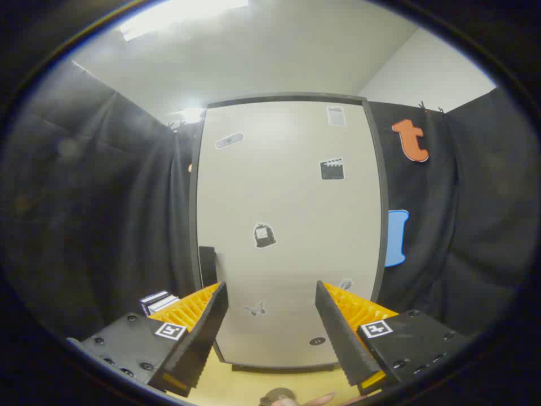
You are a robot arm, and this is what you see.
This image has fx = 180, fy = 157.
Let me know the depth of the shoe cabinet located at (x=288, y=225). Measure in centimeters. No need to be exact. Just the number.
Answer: 31
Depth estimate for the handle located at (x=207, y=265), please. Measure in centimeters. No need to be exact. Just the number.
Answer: 30
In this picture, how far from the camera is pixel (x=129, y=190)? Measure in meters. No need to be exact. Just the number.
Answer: 0.73
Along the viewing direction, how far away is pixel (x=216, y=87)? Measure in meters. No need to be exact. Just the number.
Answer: 1.48
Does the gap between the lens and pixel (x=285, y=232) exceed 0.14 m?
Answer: Yes.
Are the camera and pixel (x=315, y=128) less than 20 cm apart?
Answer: No.
